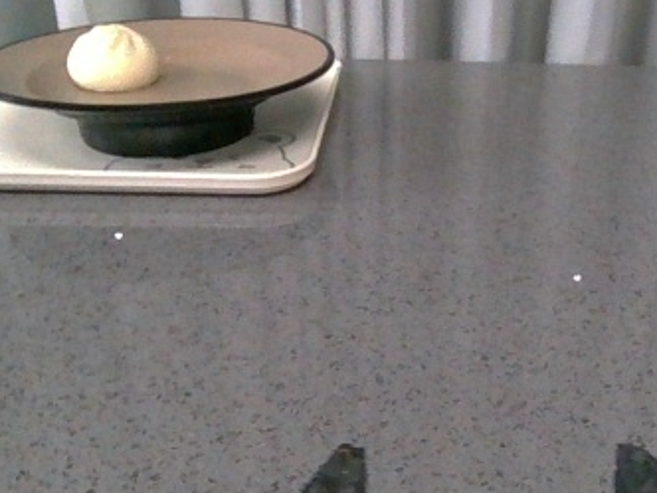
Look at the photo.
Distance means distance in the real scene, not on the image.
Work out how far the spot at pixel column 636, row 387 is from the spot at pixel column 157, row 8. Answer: 60.8 centimetres
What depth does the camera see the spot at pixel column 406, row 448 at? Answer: 26.5 centimetres
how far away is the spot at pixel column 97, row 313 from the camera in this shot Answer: 35.2 centimetres
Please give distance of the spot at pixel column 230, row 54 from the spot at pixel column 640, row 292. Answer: 38.1 centimetres
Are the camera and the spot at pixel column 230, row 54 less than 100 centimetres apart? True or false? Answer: True
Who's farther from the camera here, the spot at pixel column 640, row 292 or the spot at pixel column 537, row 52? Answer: The spot at pixel column 537, row 52
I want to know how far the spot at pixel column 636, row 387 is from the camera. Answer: 28.9 centimetres
